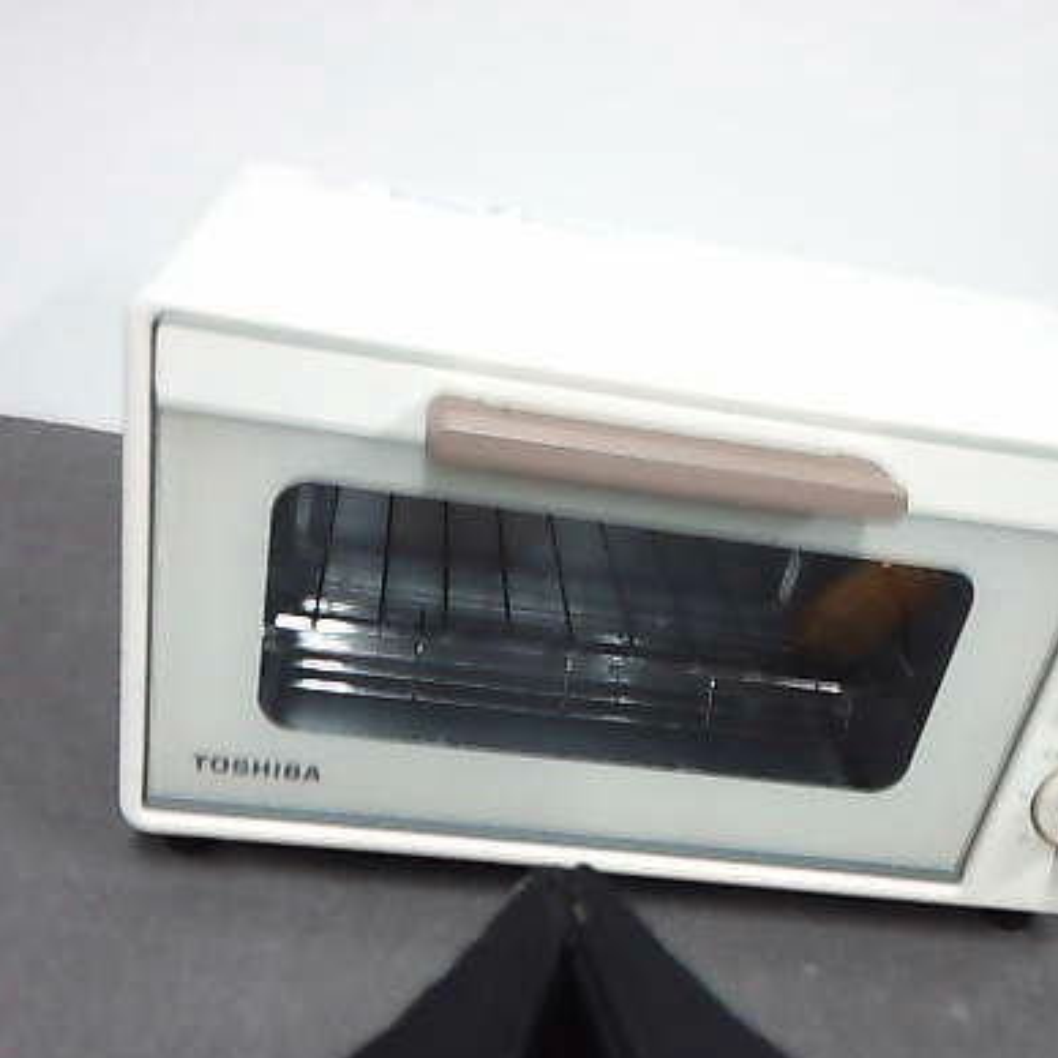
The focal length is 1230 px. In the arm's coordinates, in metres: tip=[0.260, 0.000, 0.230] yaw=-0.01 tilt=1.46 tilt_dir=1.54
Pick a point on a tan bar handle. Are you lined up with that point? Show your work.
Tan bar handle: at (473, 434)
Where the gripper would land if lowered straight down: below the image
Offset right in the image ≈ -0.021 m
Offset up in the image ≈ 0.229 m
Image right, in the arm's axes = (cos(yaw), sin(yaw)) = (cos(-0.01), sin(-0.01)) = (1.000, -0.010)
Image up, in the arm's axes = (-sin(yaw), cos(yaw)) = (0.010, 1.000)
Move = offset right × image right + offset up × image up = -0.021 × (1.000, -0.010) + 0.229 × (0.010, 1.000) = (-0.019, 0.229) m
Goal = tip + move = (0.260, 0.000) + (-0.019, 0.229) = (0.241, 0.229) m
Length of the move = √((-0.019)² + 0.229²) = 0.230 m
Lined up (within 0.02 m)? 0.230 ≥ 0.02, so no
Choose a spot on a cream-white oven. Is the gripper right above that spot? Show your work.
Cream-white oven: at (636, 505)
Where the gripper would land if lowered straight down: below the image
Offset right in the image ≈ 0.030 m
Offset up in the image ≈ 0.249 m
Image right, in the arm's axes = (cos(yaw), sin(yaw)) = (cos(-0.01), sin(-0.01)) = (1.000, -0.010)
Image up, in the arm's axes = (-sin(yaw), cos(yaw)) = (0.010, 1.000)
Move = offset right × image right + offset up × image up = 0.030 × (1.000, -0.010) + 0.249 × (0.010, 1.000) = (0.032, 0.249) m
Goal = tip + move = (0.260, 0.000) + (0.032, 0.249) = (0.292, 0.249) m
Length of the move = √(0.032² + 0.249²) = 0.251 m
Lined up (within 0.02 m)? 0.251 ≥ 0.02, so no
